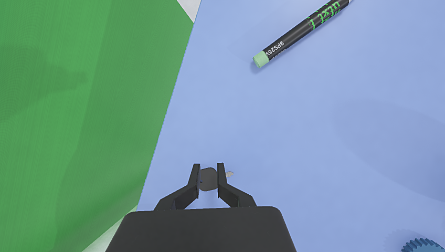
sensor-to-marker at [299, 31] distance:
18.3 centimetres
sensor-to-key at [211, 179] distance:
22.5 centimetres
sensor-to-surface at [303, 198] distance:
21.2 centimetres
sensor-to-surface at [77, 211] distance:
38.7 centimetres
sensor-to-surface at [230, 47] distance:
20.9 centimetres
sensor-to-surface at [142, 158] distance:
57.2 centimetres
depth at the surface at [195, 90]:
22.0 centimetres
line length the surface at [195, 90] to the key at [211, 179]:
10.7 centimetres
